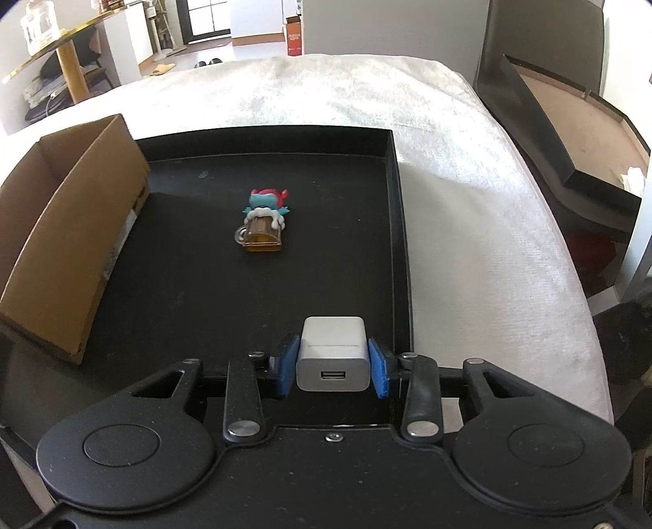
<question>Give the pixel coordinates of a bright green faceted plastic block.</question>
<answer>I don't see a bright green faceted plastic block.</answer>
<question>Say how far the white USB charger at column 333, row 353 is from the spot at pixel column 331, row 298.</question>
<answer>83 mm</answer>
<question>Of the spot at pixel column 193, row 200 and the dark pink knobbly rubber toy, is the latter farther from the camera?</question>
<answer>The camera can't see the dark pink knobbly rubber toy from here.</answer>
